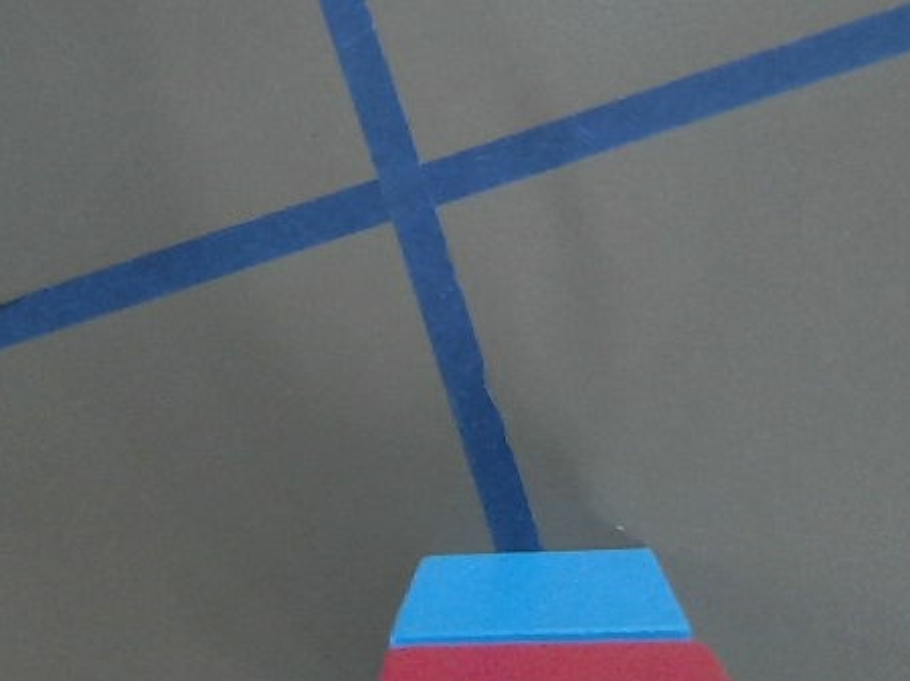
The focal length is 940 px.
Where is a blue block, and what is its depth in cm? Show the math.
Location: (510, 597)
Opposite edges: (404, 600), (673, 594)
Apparent size = sqrt((673 - 404)^2 + (600 - 594)^2) = 269 px
Physical size: about 5.0 cm
Depth = focal length * physical size / apparent size = 940 * 5.0 / 269 = 17.5 cm
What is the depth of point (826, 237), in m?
0.205
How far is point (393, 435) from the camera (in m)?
0.208
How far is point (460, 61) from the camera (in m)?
0.210
